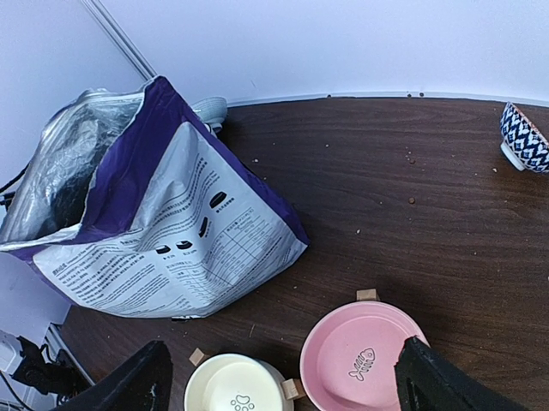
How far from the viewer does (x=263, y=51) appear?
56.7cm

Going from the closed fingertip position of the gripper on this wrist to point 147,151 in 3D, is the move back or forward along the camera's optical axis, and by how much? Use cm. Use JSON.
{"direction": "forward", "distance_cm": 8.6}

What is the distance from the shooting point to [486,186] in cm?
33.3

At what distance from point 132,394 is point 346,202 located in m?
0.382

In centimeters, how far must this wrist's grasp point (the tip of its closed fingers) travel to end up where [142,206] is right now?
14.8

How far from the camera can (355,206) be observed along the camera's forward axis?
40.6cm

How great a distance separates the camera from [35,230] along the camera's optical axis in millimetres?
200

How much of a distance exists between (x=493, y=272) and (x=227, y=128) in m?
0.594

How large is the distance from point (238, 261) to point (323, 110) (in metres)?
0.385

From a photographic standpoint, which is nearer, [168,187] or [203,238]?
[168,187]

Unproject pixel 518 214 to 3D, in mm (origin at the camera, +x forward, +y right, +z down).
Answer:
(292, 314, 14)

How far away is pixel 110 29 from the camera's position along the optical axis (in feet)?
1.944

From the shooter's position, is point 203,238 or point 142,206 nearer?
point 142,206

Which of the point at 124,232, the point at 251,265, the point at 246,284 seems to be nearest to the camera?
the point at 124,232

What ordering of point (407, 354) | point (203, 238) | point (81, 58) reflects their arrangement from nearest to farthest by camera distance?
1. point (407, 354)
2. point (203, 238)
3. point (81, 58)

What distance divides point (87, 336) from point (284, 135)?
586 millimetres

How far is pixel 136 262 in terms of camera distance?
254 mm

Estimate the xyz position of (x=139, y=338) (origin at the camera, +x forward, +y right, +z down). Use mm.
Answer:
(424, -240, 232)

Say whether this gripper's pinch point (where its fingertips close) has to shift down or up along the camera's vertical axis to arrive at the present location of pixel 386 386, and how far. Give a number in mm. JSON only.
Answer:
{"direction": "down", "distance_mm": 131}

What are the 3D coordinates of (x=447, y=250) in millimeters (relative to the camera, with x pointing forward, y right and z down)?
(316, 208, 58)

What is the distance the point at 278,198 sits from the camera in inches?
11.91

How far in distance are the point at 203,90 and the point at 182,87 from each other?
7.7cm

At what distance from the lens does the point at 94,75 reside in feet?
1.981

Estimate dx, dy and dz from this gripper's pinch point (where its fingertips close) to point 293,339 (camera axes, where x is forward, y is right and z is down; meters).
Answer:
(0.243, 0.017, 0.114)

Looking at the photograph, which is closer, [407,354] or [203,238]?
[407,354]

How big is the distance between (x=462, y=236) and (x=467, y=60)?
319 millimetres

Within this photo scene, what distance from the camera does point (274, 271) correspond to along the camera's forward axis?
34.9 cm
